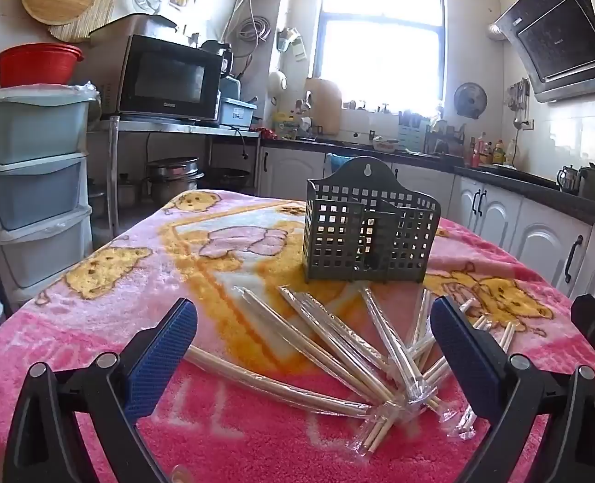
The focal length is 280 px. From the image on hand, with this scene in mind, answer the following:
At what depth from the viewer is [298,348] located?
238 millimetres

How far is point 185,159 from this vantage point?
1.147 meters

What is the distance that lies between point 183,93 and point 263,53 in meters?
1.301

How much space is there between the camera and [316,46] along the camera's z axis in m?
2.003

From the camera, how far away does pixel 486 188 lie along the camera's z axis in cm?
108.3

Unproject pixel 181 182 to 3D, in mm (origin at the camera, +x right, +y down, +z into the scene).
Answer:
(-466, -233, 1057)

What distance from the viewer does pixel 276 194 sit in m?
1.815

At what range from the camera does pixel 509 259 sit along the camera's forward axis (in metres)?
0.484

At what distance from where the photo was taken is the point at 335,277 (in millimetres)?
366

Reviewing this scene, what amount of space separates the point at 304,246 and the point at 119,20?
0.970 m

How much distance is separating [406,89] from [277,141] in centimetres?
121.7

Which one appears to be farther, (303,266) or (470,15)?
(470,15)

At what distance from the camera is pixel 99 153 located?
3.086 feet

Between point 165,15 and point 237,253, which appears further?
point 165,15

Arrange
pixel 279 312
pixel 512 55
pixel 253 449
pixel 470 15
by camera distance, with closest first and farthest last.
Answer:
pixel 253 449
pixel 279 312
pixel 512 55
pixel 470 15

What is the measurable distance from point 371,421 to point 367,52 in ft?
8.326

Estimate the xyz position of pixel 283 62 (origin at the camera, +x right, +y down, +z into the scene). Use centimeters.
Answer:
(-13.2, -147.3, 201.2)

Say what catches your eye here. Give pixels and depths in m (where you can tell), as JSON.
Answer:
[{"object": "pink blanket-covered table", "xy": [263, 475]}, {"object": "microwave", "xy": [166, 79], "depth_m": 0.747}, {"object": "dark green slotted utensil holder", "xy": [371, 231], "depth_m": 0.361}]
